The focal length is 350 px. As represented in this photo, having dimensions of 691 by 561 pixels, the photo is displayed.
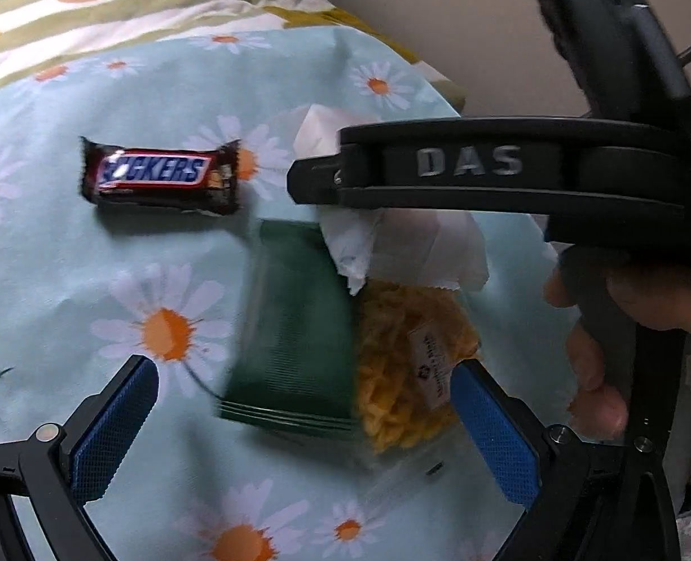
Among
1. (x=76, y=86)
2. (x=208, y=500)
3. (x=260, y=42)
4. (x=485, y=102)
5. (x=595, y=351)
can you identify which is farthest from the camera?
(x=485, y=102)

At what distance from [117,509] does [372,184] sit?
145 millimetres

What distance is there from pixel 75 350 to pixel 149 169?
0.270 ft

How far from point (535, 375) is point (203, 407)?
209 millimetres

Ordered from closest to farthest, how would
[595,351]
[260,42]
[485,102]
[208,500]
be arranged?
[595,351] → [208,500] → [260,42] → [485,102]

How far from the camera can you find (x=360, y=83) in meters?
0.247

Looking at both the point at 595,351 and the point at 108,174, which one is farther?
the point at 108,174

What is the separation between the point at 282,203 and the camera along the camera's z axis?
0.564ft

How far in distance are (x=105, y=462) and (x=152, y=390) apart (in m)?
0.035

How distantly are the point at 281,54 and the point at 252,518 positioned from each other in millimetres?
290

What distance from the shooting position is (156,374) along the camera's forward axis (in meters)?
0.099

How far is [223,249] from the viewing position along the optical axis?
14.8 centimetres

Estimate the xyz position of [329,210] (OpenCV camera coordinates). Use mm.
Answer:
(-5, -25, 122)

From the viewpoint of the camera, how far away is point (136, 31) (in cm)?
35.9

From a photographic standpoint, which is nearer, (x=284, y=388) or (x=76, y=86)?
(x=284, y=388)

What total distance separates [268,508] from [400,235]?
0.121m

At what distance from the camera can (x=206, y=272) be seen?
0.141 meters

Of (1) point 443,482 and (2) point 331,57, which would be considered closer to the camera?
(1) point 443,482

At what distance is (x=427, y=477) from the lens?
15.8 cm

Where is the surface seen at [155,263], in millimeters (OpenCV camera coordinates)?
(-80, -7, 130)

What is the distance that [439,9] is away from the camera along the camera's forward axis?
0.539 m

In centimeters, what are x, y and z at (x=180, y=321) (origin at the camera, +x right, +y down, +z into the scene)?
(-6.6, 1.7, 12.9)

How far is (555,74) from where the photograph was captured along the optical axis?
444mm
